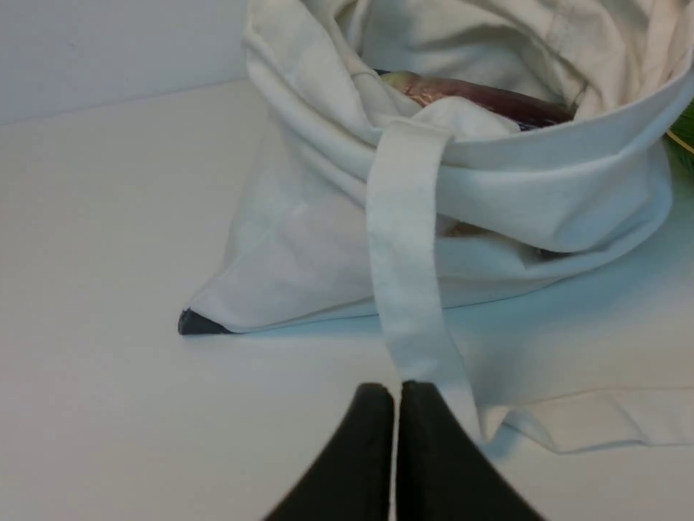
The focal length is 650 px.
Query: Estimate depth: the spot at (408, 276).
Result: 8.6 in
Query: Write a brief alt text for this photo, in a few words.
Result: Open cream tote bag with items inside
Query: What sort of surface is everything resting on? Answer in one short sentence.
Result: Everything is resting on a plain, smooth white surface.
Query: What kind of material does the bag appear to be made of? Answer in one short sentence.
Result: It appears to be made of woven fabric, such as cotton or canvas.
